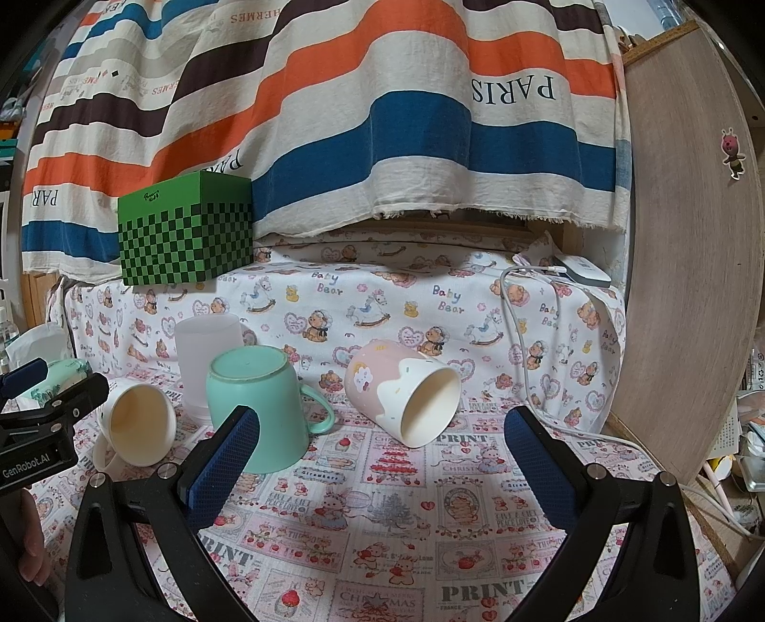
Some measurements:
the teal mug or the printed cloth at column 352, row 111 in front ... teal mug
object width the pink cup (metres) ... 0.074
the pink cup estimated length (metres) ... 0.117
the pink cup depth estimate (metres) ... 0.231
